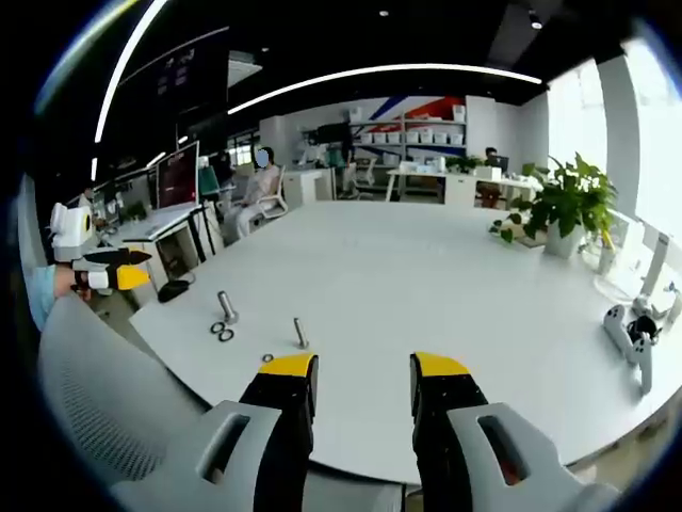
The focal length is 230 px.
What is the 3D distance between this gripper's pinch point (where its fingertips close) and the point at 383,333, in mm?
249

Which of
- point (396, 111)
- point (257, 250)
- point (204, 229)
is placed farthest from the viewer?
point (396, 111)

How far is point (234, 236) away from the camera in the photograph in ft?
7.685

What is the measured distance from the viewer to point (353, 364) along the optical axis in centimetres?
30.8

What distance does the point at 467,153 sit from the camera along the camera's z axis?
415.6 centimetres

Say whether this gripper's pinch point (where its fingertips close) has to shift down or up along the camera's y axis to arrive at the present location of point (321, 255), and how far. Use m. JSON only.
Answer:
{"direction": "up", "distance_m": 0.057}

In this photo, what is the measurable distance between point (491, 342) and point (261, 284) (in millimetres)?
515

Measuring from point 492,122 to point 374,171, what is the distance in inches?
123.12

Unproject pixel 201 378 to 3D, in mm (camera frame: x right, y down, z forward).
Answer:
(-250, 199, 265)

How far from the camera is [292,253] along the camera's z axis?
26.77 inches

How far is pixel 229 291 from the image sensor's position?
0.501 m

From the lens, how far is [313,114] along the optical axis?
5384 mm

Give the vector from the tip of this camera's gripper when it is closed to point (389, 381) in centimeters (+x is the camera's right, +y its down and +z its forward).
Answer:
(3.5, 11.6, 14.7)

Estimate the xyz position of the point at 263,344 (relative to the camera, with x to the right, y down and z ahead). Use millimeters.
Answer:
(-158, 152, 347)

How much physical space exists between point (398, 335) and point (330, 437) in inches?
7.88

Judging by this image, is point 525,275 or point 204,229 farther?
point 204,229

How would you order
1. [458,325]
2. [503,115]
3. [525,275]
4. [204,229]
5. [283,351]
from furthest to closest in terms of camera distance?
[503,115], [204,229], [525,275], [458,325], [283,351]

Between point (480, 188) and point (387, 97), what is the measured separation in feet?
11.508

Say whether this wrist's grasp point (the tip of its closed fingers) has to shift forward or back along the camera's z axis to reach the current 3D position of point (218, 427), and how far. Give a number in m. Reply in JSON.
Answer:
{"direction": "back", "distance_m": 0.083}

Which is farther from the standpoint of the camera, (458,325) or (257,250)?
(257,250)

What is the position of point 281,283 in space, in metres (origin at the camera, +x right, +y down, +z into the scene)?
(-0.178, 0.066, 0.526)

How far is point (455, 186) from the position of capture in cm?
258.0

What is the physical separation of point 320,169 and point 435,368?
498.6 centimetres

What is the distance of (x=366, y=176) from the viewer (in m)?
4.413

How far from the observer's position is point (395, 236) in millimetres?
755

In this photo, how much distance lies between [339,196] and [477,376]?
4354 millimetres
